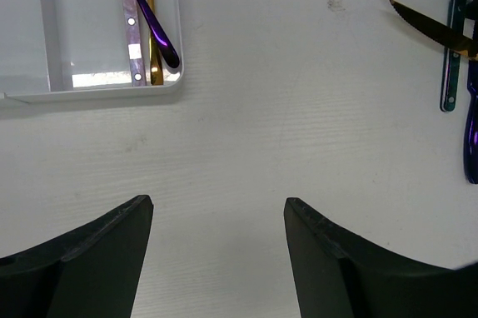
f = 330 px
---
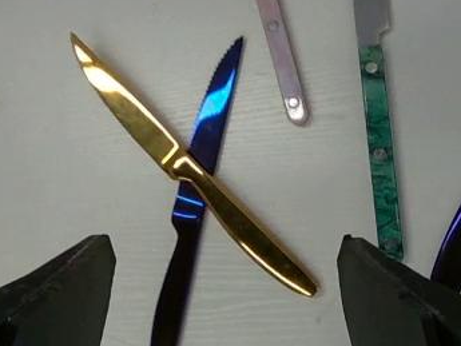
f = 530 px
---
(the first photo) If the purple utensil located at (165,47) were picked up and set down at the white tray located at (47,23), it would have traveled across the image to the left.
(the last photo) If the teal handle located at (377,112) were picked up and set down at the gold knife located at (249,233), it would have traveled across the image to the left.
